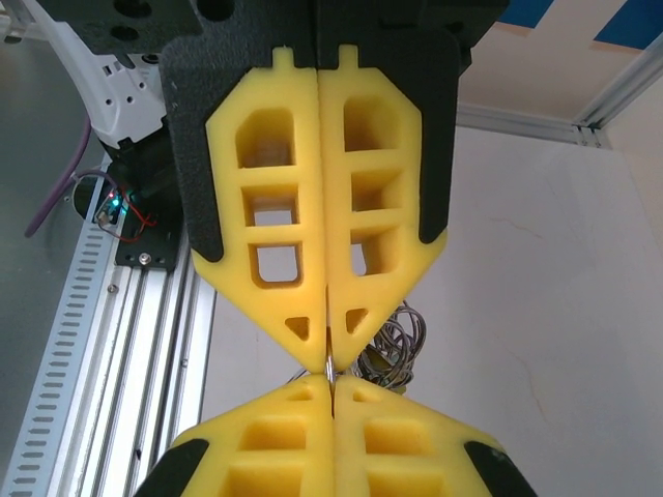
[request] Compared to point 267,46, how much farther from the lens is point 120,227, in cm? Tell me briefly.
[reply] Something like 43.8 centimetres.
[request] Judging by depth only, is point 517,304 nearer to the viewer than point 312,78? True or false?
[reply] false
[request] Where along the depth axis is point 645,132, counting from the camera, in cm? Tell me briefly.
[reply] The camera is 71.7 centimetres from point 645,132.
[request] What distance is point 391,93 from the camera at, in cm? Tell me briefly.
[reply] It's roughly 7.0 centimetres from the lens.
[request] How much is the distance from point 623,262 to point 312,78, in cm? Tell me briefly.
[reply] Estimated: 75.0 centimetres.
[request] How far from the camera would you say point 623,262 is, in cm? Tell me briefly.
[reply] Estimated at 64.7 centimetres.
